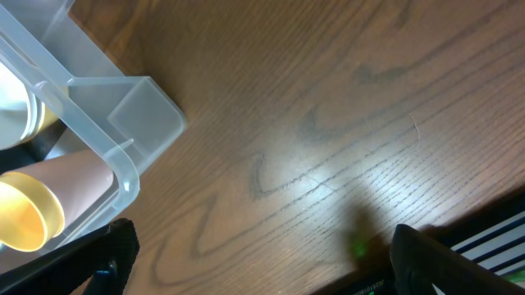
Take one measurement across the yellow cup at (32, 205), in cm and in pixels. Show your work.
Physical span ~ 6.1 cm
Edge pixels: (32, 177), (32, 251)
Span in pixels = 251 - 177 = 74 px
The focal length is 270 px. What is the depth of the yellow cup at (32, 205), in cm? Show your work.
Distance from the camera = focal length * physical span / span in pixels = 270 * 6.1 / 74 = 22.3 cm
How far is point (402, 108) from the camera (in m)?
0.253
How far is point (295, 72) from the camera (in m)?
0.258
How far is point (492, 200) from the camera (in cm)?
27.1
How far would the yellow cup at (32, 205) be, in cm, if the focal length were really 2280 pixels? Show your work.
Distance from the camera = focal length * physical span / span in pixels = 2280 * 6.1 / 74 = 187.9 cm
